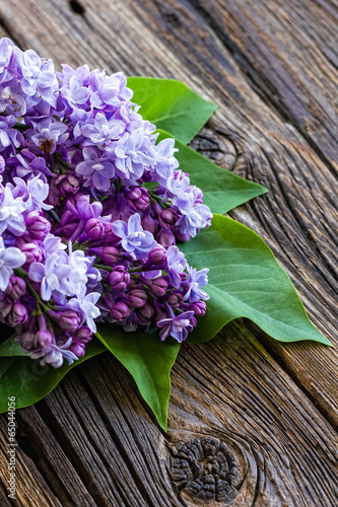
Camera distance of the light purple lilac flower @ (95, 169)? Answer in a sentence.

The depth of the light purple lilac flower @ (95, 169) is 340 millimeters.

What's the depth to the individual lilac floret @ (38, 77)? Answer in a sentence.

From where the picture was taken, the individual lilac floret @ (38, 77) is about 337 millimeters away.

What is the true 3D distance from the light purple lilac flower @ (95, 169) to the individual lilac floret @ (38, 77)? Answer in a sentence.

The light purple lilac flower @ (95, 169) and the individual lilac floret @ (38, 77) are 39 millimeters apart.

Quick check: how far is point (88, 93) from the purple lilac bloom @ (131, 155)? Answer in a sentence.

The straight-line distance between point (88, 93) and the purple lilac bloom @ (131, 155) is 28 millimeters.

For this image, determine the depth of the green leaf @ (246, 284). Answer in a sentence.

Seen from the camera, the green leaf @ (246, 284) lies at a depth of 384 millimeters.

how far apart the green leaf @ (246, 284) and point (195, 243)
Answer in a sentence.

Taking depth into account, the green leaf @ (246, 284) and point (195, 243) are 29 millimeters apart.

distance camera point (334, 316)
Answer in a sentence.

The distance between the lens and point (334, 316) is 404 millimeters.

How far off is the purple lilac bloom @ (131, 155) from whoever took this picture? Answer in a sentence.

The range from the camera to the purple lilac bloom @ (131, 155) is 339 millimeters.

